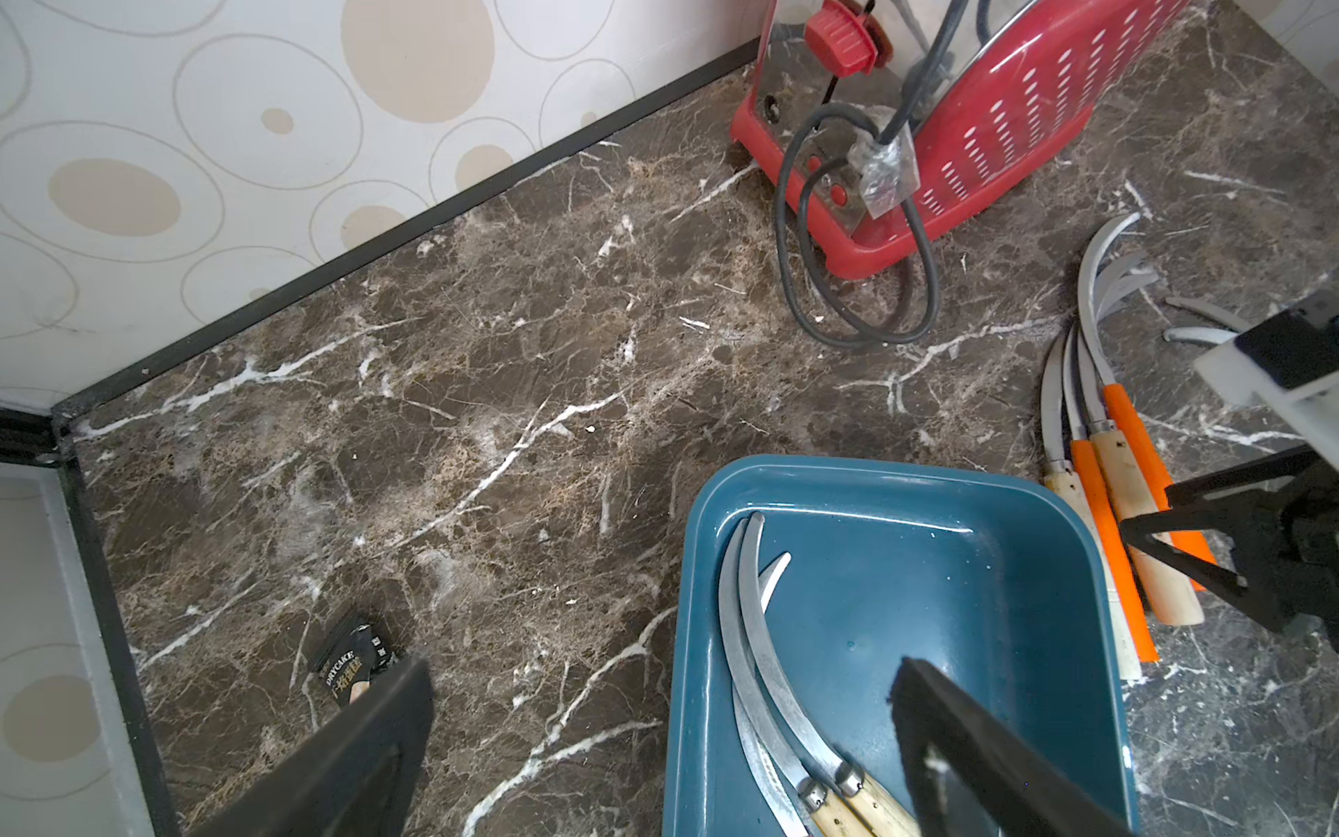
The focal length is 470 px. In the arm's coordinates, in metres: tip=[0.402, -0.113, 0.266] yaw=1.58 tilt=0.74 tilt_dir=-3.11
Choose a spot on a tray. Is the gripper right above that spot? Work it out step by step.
Tray: pixel (946, 565)
Where the gripper would land: (671, 591)
Gap right in the image ≈ 0.200 m
Gap up in the image ≈ 0.017 m
Image right, in the arm's axes = (cos(yaw), sin(yaw)) = (cos(1.58), sin(1.58)) = (-0.009, 1.000)
Image up, in the arm's axes = (-sin(yaw), cos(yaw)) = (-1.000, -0.009)
Move = gap right × image right + gap up × image up = 0.200 × (-0.009, 1.000) + 0.017 × (-1.000, -0.009) = (-0.019, 0.200) m
Goal = tip + move = (0.402, -0.113) + (-0.019, 0.200) = (0.383, 0.087) m
Distance to move = √((-0.019)² + 0.200²) = 0.201 m
Lined up (within 0.02 m)? 0.201 ≥ 0.02, so no
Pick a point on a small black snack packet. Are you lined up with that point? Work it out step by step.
Small black snack packet: pixel (356, 655)
Where the gripper would land: (671, 591)
Gap right in the image ≈ -0.211 m
Gap up in the image ≈ -0.035 m
Image right, in the arm's axes = (cos(yaw), sin(yaw)) = (cos(1.58), sin(1.58)) = (-0.009, 1.000)
Image up, in the arm's axes = (-sin(yaw), cos(yaw)) = (-1.000, -0.009)
Move = gap right × image right + gap up × image up = -0.211 × (-0.009, 1.000) + (-0.035) × (-1.000, -0.009) = (0.037, -0.211) m
Goal = tip + move = (0.402, -0.113) + (0.037, -0.211) = (0.439, -0.324) m
Distance to move = √(0.037² + (-0.211)²) = 0.214 m
Lined up (within 0.02 m)? 0.214 ≥ 0.02, so no
